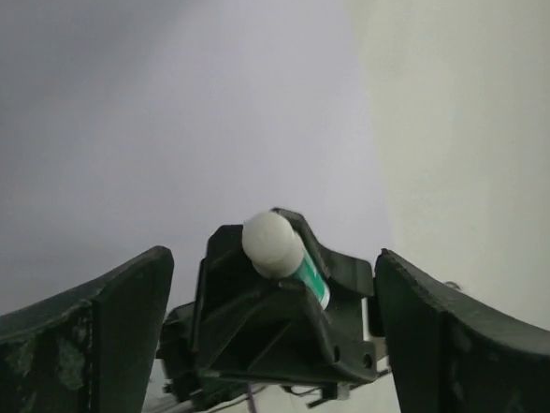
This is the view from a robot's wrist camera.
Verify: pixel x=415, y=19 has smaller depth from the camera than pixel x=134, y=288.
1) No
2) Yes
1
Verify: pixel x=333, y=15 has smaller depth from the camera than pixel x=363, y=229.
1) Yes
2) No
1
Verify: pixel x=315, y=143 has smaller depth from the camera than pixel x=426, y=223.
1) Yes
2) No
1
